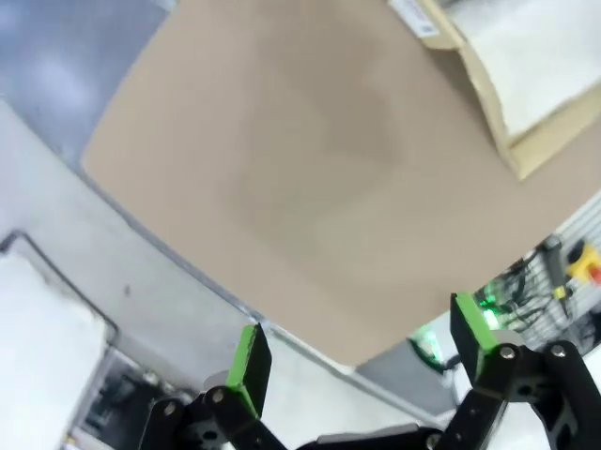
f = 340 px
What distance separates pixel (276, 364) from the camera? A rough figure will do. -> 1.67 meters.
What distance separates pixel (589, 169) from the camera? A rough figure will do. -> 0.38 meters.
What distance separates pixel (238, 431) from the camera? A rough figure will do. -> 0.08 meters.
What distance separates pixel (210, 343) from the camera? A rough figure will do. -> 1.97 meters.
What distance separates pixel (311, 35) from the camera? A rough figure will do. -> 0.34 meters.
What distance separates pixel (23, 143) from the camera? A rough figure will do. -> 1.36 meters.
